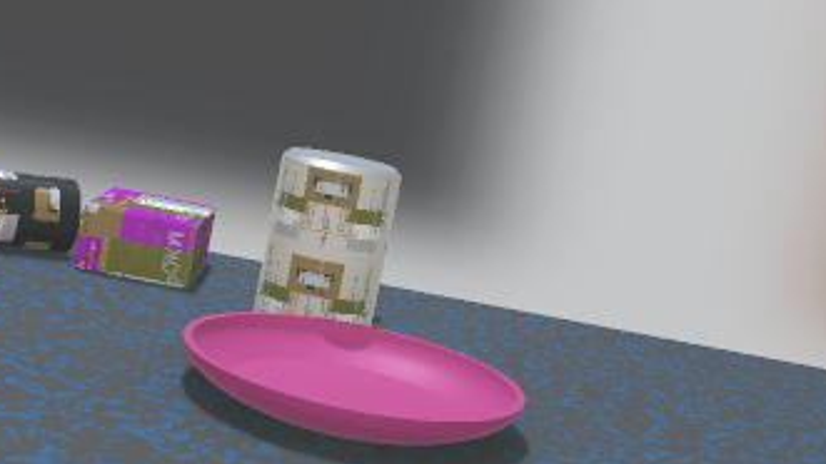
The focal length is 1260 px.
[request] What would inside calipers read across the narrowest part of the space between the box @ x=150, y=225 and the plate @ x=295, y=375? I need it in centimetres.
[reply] 13
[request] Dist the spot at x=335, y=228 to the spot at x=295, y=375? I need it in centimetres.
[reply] 11
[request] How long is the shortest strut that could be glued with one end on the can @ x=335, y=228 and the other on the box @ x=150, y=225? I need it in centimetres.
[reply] 6
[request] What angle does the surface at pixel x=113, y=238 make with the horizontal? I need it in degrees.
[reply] 90
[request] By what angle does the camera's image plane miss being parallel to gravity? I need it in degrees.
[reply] 8
